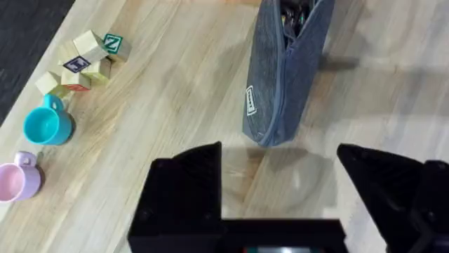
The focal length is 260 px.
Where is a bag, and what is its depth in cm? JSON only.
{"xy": [285, 53], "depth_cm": 29.5}
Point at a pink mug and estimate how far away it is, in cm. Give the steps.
Location: (19, 173)
Edges: (20, 151), (20, 199)
Size in pixels = 199 − 151 = 48 px
Physical size ≈ 6.7 cm
Depth = focal length × physical size / size in pixels = 260 × 6.7 / 48 = 36.3 cm
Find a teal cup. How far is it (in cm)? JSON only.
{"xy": [47, 125], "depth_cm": 39.7}
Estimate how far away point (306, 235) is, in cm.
7.5
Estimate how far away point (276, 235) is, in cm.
7.7
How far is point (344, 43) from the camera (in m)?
0.386
